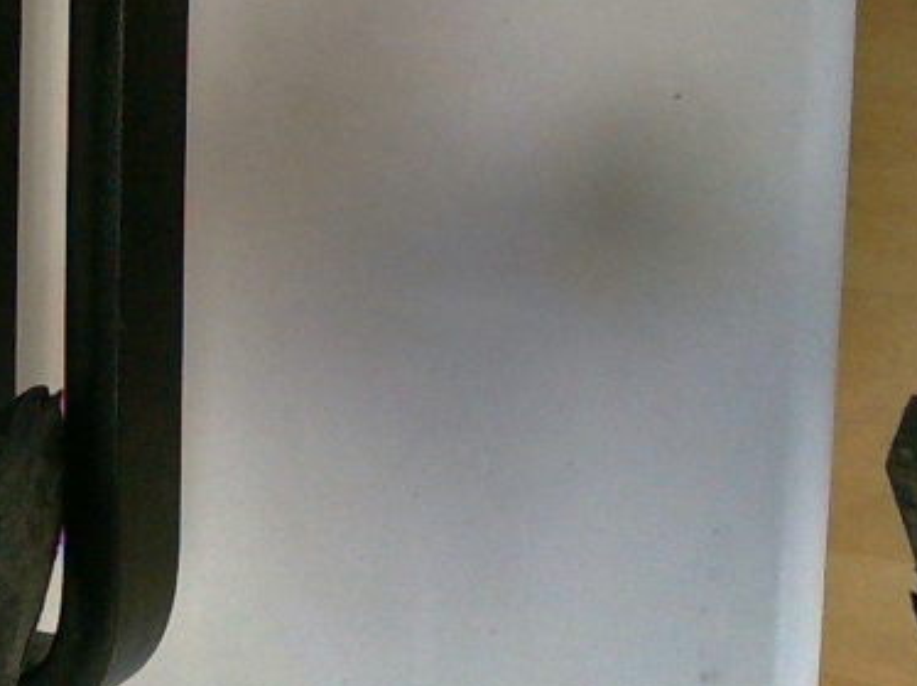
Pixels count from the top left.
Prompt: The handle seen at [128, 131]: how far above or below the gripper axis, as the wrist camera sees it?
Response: Estimate: 0.030 m up.

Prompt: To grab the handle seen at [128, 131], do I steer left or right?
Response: Left.

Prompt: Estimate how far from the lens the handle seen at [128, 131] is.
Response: That's 0.092 m.

